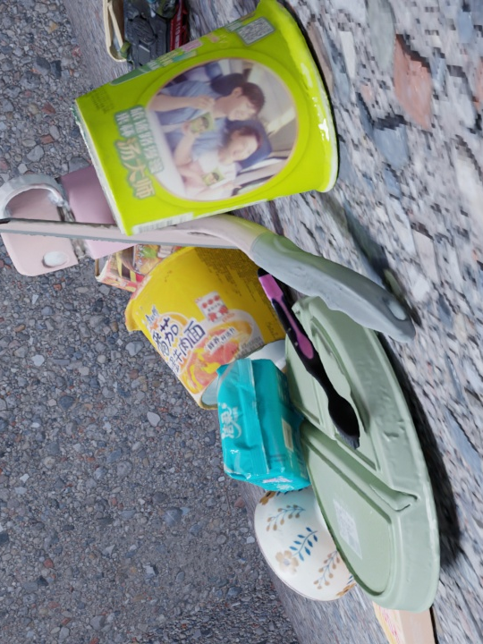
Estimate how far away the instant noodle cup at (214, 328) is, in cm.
73.1
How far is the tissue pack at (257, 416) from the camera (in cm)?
67.4
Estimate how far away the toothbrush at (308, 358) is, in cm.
53.2
